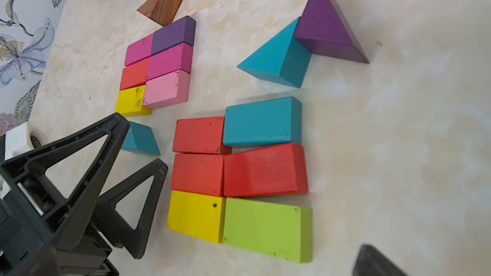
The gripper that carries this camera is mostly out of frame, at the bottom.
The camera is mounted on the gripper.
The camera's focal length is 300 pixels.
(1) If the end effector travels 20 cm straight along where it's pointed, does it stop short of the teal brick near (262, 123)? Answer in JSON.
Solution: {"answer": false}
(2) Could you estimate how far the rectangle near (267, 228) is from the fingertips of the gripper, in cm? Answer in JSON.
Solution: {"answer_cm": 11.3}
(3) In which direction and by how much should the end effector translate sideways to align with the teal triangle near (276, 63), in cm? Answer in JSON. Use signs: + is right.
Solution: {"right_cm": 4.8}
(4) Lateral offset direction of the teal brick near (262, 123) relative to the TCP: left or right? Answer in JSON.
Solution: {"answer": "right"}
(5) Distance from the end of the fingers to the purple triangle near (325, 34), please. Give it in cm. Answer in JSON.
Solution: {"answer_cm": 14.9}
